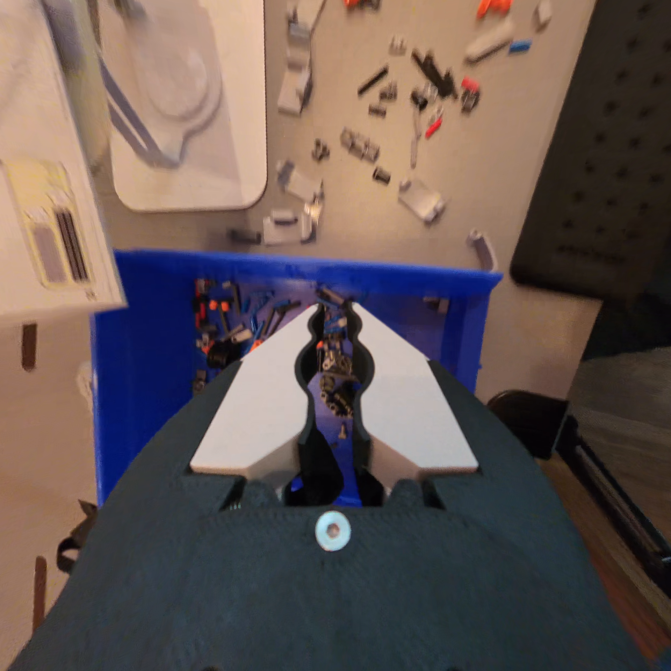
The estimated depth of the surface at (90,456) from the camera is 353 millimeters.
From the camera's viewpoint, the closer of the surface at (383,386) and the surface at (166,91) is the surface at (383,386).
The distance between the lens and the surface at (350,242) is 274 millimeters.
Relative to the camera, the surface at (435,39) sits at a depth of 242 millimeters.
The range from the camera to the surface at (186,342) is 296 millimeters.
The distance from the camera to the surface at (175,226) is 297 millimeters.
